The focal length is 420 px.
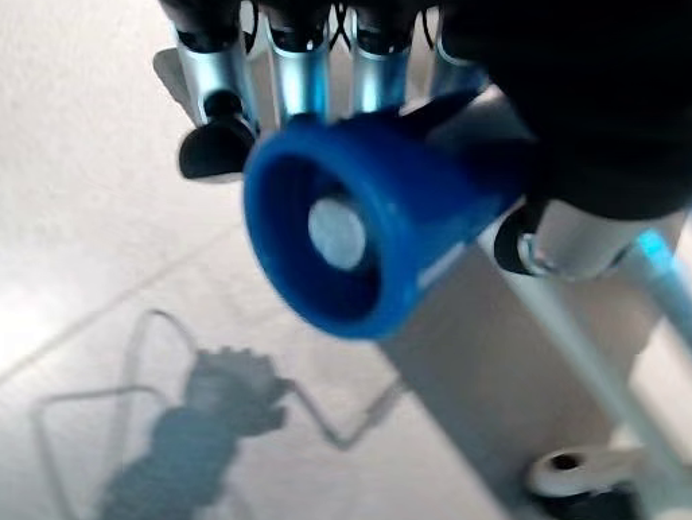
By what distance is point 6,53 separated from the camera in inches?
17.07

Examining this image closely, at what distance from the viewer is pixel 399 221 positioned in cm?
7.2

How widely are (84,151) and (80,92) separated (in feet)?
0.24

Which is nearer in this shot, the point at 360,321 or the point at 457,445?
the point at 360,321

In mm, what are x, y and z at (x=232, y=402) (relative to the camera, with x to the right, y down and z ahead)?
(-113, 141, 414)

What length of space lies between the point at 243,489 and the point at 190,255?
238 mm

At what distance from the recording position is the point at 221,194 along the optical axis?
493 mm

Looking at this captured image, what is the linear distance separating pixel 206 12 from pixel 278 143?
3.8 centimetres

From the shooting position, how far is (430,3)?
61 millimetres

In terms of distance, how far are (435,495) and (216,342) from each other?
30.7 cm

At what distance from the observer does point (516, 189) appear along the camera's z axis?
0.09 meters

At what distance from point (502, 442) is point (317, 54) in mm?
583

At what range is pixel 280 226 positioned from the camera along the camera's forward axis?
95 mm

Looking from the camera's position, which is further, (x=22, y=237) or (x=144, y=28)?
(x=144, y=28)

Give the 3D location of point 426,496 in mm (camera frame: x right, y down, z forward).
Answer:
(92, 271, 477)

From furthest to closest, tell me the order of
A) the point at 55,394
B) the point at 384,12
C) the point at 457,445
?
the point at 457,445, the point at 55,394, the point at 384,12

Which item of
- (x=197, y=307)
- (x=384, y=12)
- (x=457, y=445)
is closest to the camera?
(x=384, y=12)

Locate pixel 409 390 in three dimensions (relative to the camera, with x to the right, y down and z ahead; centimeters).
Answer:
(8.0, 16.2, 51.9)

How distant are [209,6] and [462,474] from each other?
55.3 centimetres

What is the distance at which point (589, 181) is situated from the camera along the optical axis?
0.07m

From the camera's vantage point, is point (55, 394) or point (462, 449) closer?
point (55, 394)

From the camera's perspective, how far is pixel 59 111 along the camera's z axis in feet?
1.44

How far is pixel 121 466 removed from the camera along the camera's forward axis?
1.158ft
